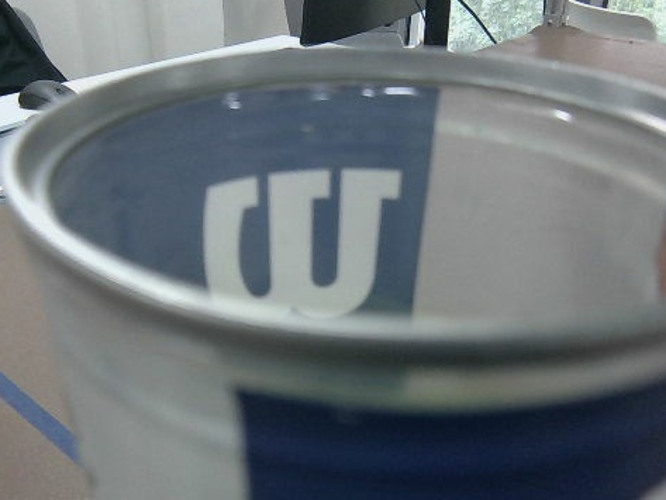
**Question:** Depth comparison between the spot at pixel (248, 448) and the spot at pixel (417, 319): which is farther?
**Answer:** Of the spot at pixel (248, 448) and the spot at pixel (417, 319), the one with the larger depth is the spot at pixel (417, 319).

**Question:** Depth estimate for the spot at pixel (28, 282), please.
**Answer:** The camera depth at the spot at pixel (28, 282) is 432 millimetres.

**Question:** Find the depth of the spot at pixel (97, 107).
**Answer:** The spot at pixel (97, 107) has a depth from the camera of 145 millimetres.

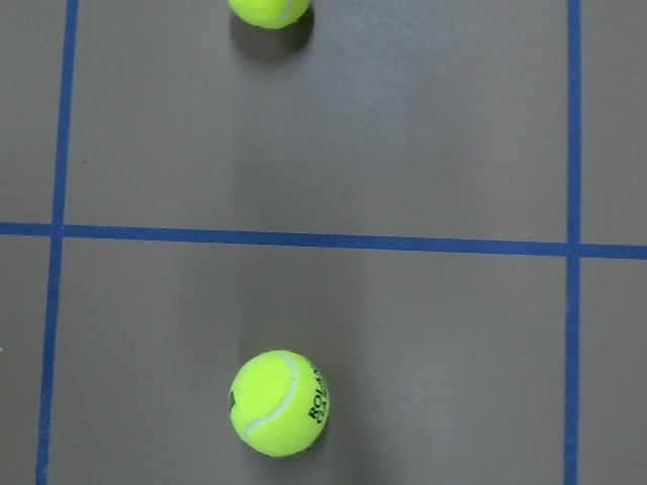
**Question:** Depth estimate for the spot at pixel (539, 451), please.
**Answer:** The camera depth at the spot at pixel (539, 451) is 344 millimetres.

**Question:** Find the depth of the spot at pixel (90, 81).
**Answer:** The spot at pixel (90, 81) has a depth from the camera of 382 millimetres.

